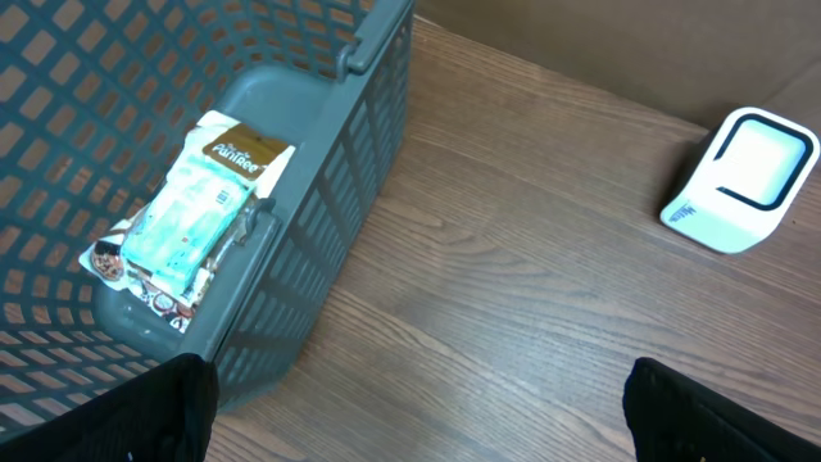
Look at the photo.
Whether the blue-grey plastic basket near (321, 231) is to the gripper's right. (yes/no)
No
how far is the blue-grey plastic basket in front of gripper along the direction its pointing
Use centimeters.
Around 20.8 centimeters
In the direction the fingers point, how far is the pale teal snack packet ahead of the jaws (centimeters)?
Around 30.7 centimeters
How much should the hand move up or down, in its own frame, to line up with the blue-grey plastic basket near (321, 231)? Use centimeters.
Down: 6.4 centimeters
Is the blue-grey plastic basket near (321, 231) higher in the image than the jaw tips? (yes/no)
Yes
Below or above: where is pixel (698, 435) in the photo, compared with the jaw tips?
Below
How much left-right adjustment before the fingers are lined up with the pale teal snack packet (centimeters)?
Left: 21.7 centimeters
